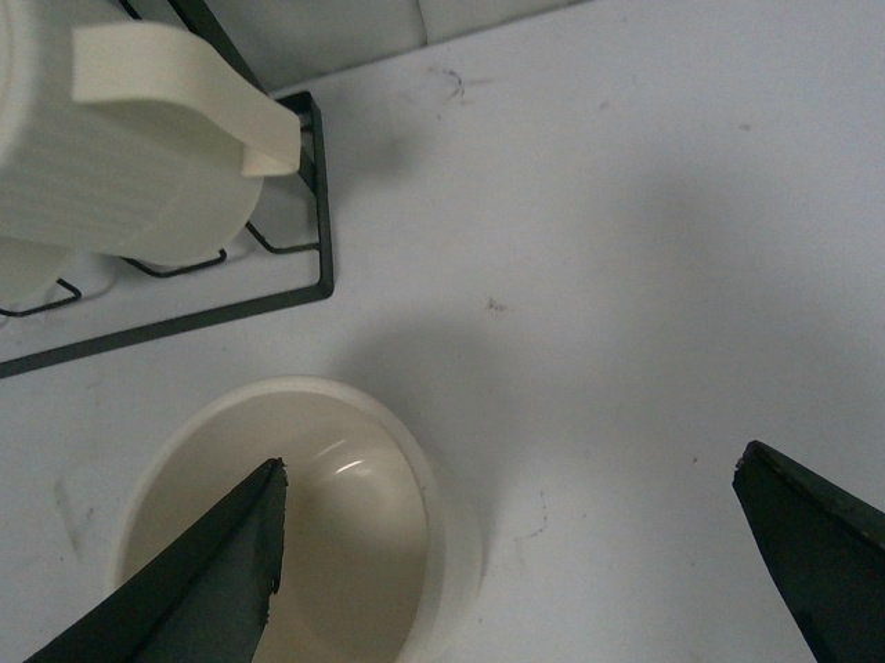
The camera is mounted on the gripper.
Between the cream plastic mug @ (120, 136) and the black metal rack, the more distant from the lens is the black metal rack.
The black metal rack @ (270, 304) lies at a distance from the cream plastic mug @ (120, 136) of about 0.128 m.
